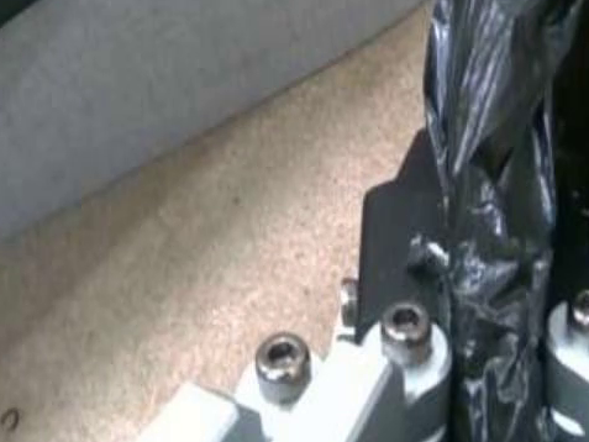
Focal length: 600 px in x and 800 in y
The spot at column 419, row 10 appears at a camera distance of 22.5 inches.
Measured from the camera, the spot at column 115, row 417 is 19.5 inches away.
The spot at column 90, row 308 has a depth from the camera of 21.3 inches.
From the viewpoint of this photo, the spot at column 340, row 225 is 19.7 inches away.
